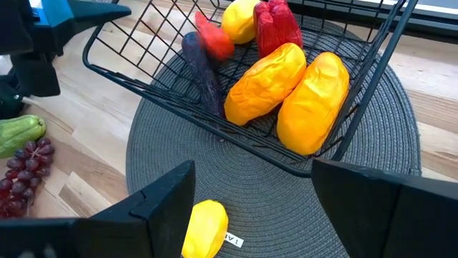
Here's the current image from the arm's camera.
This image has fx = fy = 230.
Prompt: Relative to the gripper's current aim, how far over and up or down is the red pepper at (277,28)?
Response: right 38 mm, up 70 mm

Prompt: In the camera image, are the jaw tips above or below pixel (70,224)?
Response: above

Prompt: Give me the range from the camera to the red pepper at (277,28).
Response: 256 mm

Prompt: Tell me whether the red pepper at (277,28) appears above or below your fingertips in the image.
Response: above

